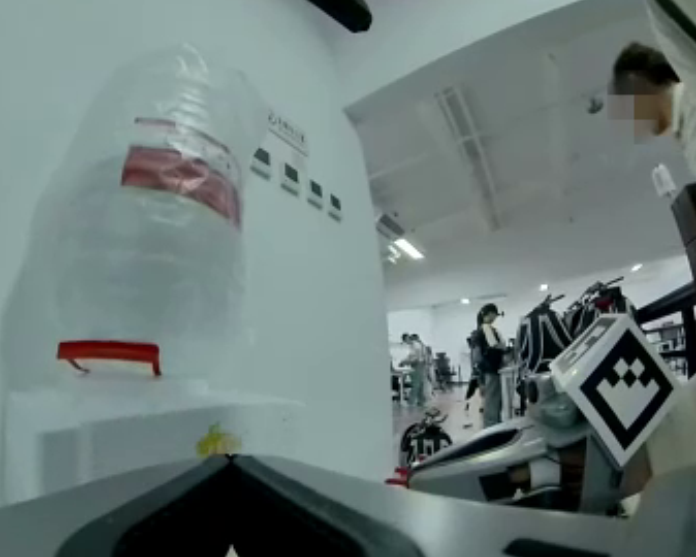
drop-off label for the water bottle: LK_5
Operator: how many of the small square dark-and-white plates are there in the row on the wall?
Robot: there are four of them.
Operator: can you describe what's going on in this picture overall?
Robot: a big clear plastic water bottle with a red handle and red label stands on a white surface on the left, close to a white wall. on the right is a white cube with a black and white marker pattern, along with some equipment, and a few people are in the bright open room behind. a person with a blurred face is at the upper right edge.
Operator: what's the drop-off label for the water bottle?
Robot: it's LK_5
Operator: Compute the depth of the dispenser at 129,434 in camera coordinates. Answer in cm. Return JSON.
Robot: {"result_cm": 16.4}
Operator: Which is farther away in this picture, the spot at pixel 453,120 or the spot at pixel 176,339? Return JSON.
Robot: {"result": "spot at pixel 453,120"}
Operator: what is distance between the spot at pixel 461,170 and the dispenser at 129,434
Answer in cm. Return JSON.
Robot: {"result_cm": 501.4}
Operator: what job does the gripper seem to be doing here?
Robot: maybe handling the big water bottle, but it's not clear
